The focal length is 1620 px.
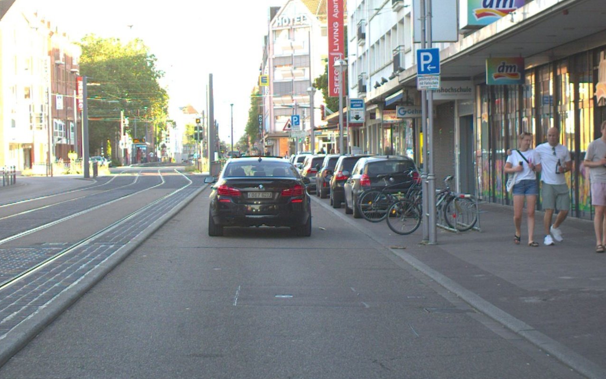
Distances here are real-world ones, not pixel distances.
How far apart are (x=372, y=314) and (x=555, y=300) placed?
7.24 feet

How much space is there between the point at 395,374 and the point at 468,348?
5.76ft

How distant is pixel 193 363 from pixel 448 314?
4631 mm

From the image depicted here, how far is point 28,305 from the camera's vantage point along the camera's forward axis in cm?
1547

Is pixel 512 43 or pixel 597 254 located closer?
pixel 597 254

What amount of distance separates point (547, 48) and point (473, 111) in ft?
51.9

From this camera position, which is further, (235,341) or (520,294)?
(520,294)

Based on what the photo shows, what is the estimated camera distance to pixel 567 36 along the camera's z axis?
29.7 m

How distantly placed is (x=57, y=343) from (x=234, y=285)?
6151mm

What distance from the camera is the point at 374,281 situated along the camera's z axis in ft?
64.7

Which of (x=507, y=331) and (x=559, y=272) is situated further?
(x=559, y=272)

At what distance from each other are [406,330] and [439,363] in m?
2.37

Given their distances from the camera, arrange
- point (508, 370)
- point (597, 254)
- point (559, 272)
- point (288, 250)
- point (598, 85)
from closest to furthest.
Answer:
point (508, 370)
point (559, 272)
point (597, 254)
point (288, 250)
point (598, 85)

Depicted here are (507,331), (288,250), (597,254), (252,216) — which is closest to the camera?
(507,331)

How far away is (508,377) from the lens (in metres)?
11.2

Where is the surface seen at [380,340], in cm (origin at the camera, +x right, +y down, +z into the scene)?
(64, 125, 1350)

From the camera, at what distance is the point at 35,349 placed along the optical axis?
1233 centimetres

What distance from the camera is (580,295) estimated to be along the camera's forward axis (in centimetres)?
1701

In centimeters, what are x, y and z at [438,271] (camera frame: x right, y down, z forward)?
(176, 106, 2105)

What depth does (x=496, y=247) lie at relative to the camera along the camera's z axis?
2511 cm

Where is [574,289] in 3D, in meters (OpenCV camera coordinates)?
(2.96, 1.08, 17.76)

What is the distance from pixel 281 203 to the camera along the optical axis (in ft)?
93.9

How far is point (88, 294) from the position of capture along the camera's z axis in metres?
16.6
